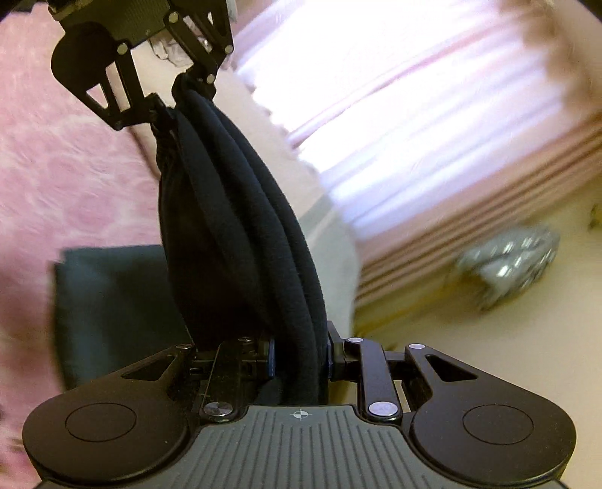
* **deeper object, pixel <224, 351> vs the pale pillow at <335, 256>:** pale pillow at <335, 256>
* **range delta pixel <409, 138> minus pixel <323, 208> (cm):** 38.8
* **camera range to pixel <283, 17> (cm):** 135.8
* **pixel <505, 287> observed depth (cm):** 113.1
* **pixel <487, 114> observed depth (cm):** 124.4
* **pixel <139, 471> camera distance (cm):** 3.3
